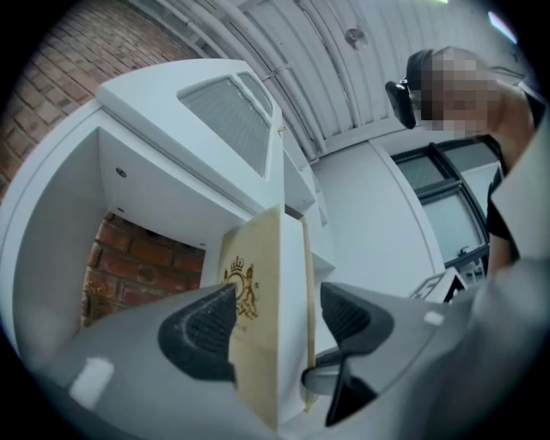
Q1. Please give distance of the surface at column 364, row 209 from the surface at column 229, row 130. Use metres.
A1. 1.28

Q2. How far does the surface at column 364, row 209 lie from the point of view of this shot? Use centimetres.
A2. 109

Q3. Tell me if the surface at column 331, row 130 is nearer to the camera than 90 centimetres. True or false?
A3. false

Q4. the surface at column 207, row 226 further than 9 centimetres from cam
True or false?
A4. true

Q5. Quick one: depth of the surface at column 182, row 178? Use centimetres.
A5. 11

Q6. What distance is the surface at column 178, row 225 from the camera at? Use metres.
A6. 0.19

